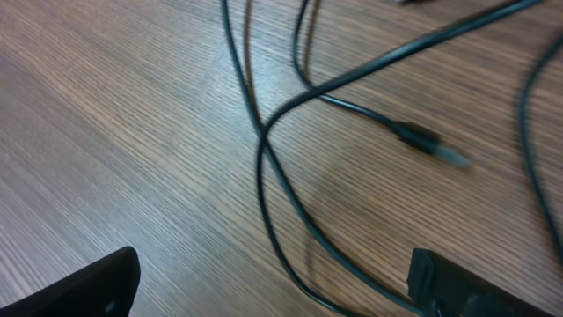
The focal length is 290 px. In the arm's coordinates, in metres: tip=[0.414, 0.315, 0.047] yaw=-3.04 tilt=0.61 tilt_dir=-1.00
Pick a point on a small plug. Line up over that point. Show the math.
Small plug: pixel (420, 137)
Where the gripper would land: (311, 236)
Gap right in the image: about 0.053 m
Gap up in the image: about 0.049 m
Image right, in the arm's axes = (cos(yaw), sin(yaw)) = (cos(-3.04), sin(-3.04)) = (-0.995, -0.101)
Image up, in the arm's axes = (-sin(yaw), cos(yaw)) = (0.101, -0.995)
Move = gap right * image right + gap up * image up = 0.053 * (-0.995, -0.101) + 0.049 * (0.101, -0.995) = (-0.048, -0.054) m
Target = tip + move = (0.414, 0.315) + (-0.048, -0.054) = (0.366, 0.261) m
Length of the move = sqrt((-0.048)^2 + (-0.054)^2) = 0.072 m
Lined up already (within 0.02 m)? 0.072 >= 0.02, so no
